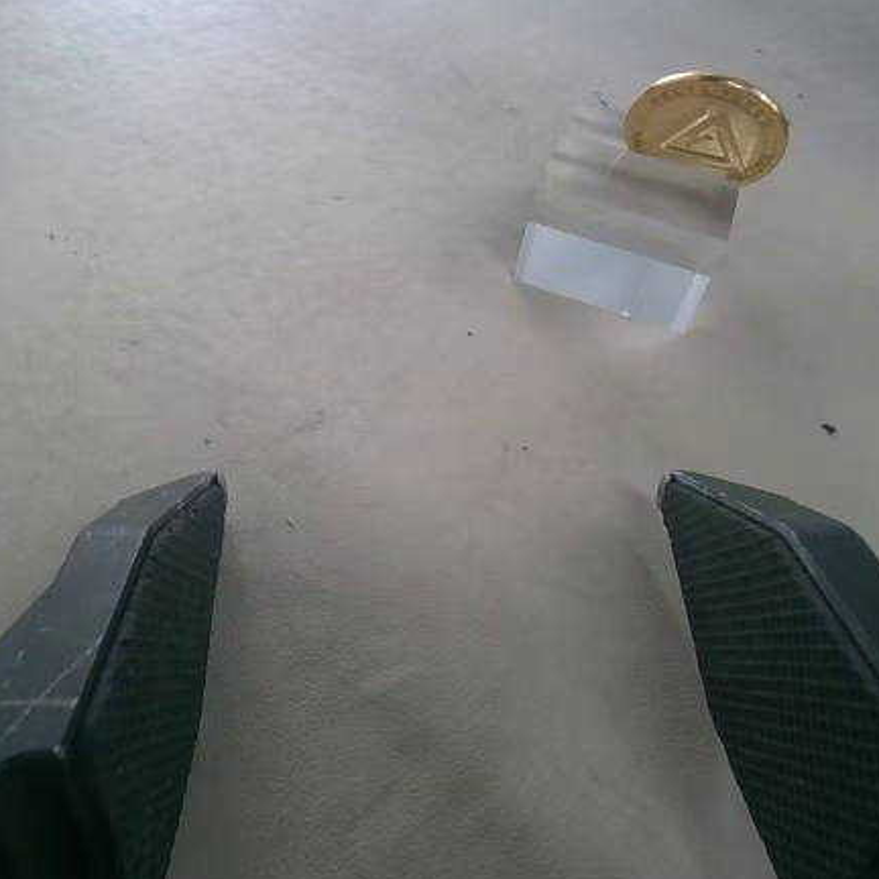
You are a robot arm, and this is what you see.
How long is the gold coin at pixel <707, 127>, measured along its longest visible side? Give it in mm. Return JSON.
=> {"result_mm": 24}
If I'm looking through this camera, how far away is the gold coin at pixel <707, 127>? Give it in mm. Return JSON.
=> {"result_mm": 125}
